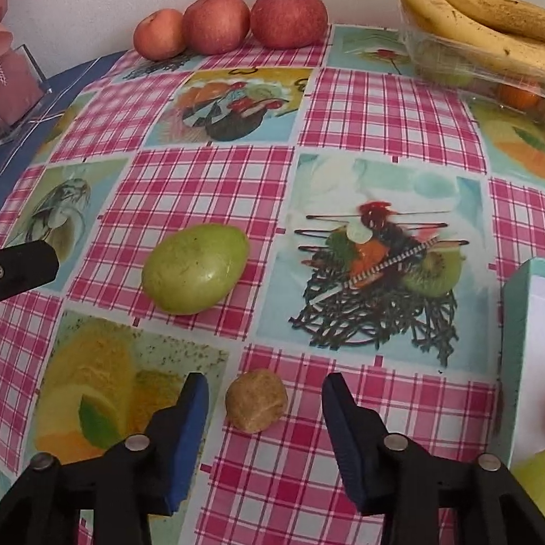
the green fruit near (x=194, y=269)_width: 5 centimeters.
the small brown fruit near (x=255, y=400) z distance from camera: 12 centimeters.
farther item, the green fruit near (x=194, y=269) vs the table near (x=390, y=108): The table.
the white tray z distance from camera: 11 centimeters.
